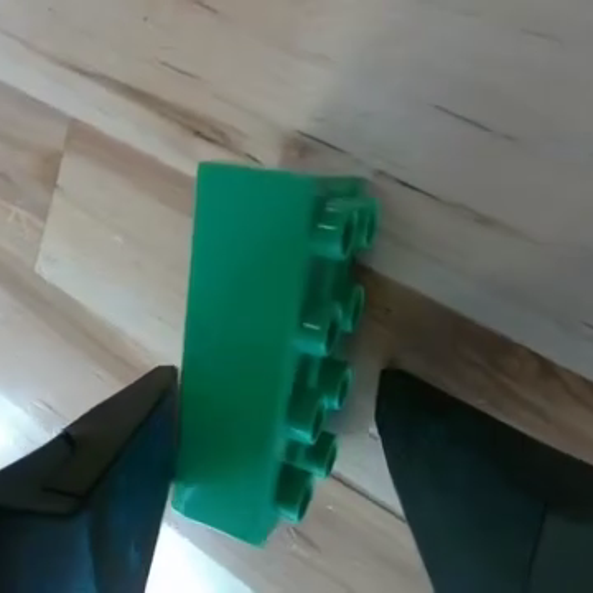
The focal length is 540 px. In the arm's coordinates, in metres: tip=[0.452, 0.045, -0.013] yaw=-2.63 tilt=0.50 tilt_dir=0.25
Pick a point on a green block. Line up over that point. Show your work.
Green block: at (262, 354)
Spot straight below the gripper: (290, 394)
Offset right in the picture ≈ 0.006 m (measured parallel to the ground, though from here the point appears left of the landing spot)
Offset up in the picture ≈ 0.017 m
Picture right, in the arm's axes = (cos(yaw), sin(yaw)) = (cos(-2.63), sin(-2.63)) = (-0.872, -0.490)
Picture up, in the arm's axes = (-sin(yaw), cos(yaw)) = (0.490, -0.872)
Move = offset right × picture right + offset up × picture up = 0.006 × (-0.872, -0.490) + 0.017 × (0.490, -0.872) = (0.003, -0.018) m
Goal = tip + move = (0.452, 0.045) + (0.003, -0.018) = (0.455, 0.027) m
Length of the move = √(0.003² + (-0.018)²) = 0.018 m
Already lined up (within 0.02 m)? 0.018 < 0.02, so yes
